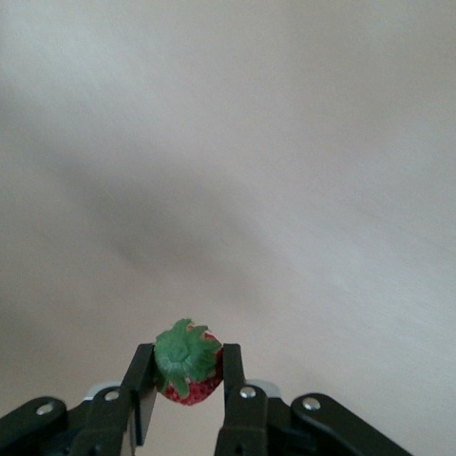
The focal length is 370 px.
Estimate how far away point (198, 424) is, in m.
0.31
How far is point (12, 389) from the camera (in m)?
0.32
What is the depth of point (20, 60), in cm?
32.1
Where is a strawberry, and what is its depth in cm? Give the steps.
Location: (188, 351)
Edge pixels: (188, 319), (188, 405)
Span in pixels = 405 - 319 = 86 px
True span ≈ 3.3 cm
Depth = focal length × true span / span in pixels = 370 × 3.3 / 86 = 14.2 cm
